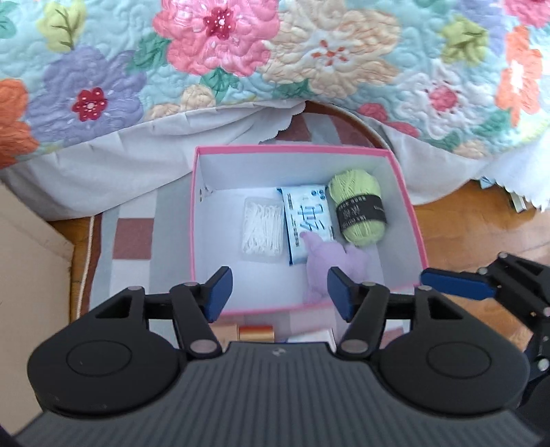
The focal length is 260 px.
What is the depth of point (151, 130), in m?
0.32
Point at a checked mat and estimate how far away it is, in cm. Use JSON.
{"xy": [132, 237], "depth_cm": 35.2}
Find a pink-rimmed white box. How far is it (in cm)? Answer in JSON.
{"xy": [407, 206], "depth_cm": 33.1}
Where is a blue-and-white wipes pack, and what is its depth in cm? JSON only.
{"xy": [305, 220], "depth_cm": 38.8}
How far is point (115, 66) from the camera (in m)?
0.22
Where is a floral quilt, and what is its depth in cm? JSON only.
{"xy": [275, 51], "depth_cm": 25.3}
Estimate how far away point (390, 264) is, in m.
0.37
